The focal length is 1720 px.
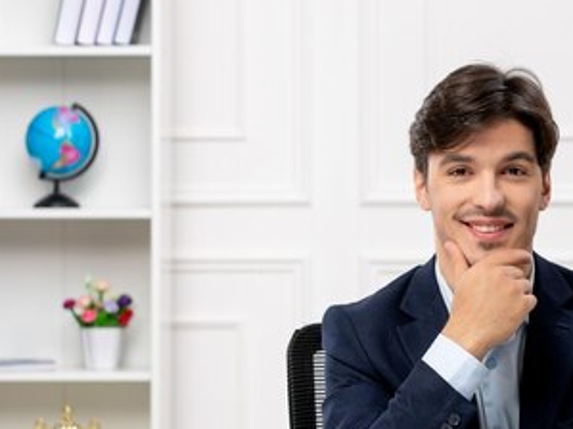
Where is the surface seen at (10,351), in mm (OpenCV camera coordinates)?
(-682, 339, 4317)

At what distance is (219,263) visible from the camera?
4.26 metres

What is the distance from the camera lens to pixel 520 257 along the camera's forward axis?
2121 mm

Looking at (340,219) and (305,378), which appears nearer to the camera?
(305,378)

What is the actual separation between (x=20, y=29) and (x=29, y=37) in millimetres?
33

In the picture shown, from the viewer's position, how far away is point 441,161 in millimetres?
2196

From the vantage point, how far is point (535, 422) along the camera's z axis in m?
2.13

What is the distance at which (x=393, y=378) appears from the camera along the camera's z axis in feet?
7.16

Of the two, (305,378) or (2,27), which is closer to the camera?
(305,378)

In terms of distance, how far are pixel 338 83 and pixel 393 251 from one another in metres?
0.44

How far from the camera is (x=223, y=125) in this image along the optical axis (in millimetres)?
4284

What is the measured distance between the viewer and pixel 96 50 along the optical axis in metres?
4.08

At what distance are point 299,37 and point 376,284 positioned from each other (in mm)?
642

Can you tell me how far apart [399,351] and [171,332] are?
2.12m

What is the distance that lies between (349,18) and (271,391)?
3.10ft

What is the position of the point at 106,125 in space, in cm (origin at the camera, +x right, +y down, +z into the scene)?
(-45, -22, 430)

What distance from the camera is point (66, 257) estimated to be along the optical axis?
170 inches

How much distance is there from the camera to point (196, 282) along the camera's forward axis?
168 inches

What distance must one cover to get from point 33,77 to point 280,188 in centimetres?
67

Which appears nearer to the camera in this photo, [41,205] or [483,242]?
[483,242]

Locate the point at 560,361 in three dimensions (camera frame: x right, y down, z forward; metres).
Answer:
(0.35, 0.19, 2.18)
